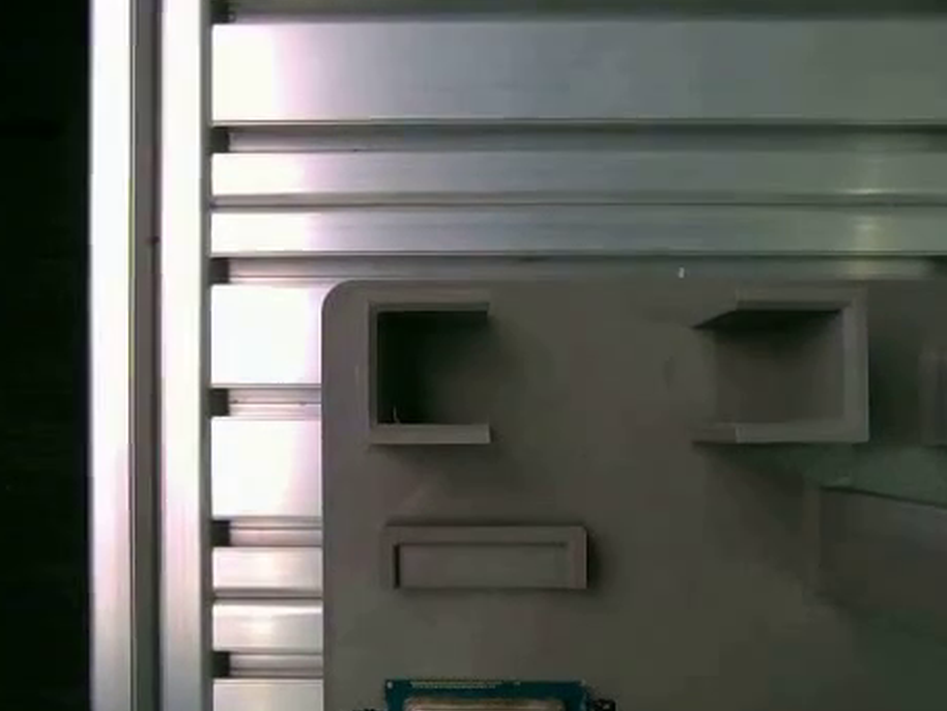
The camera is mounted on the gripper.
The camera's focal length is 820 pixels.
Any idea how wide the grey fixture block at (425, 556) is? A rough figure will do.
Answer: 0.02 metres
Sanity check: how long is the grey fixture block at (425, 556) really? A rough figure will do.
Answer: 0.06 metres
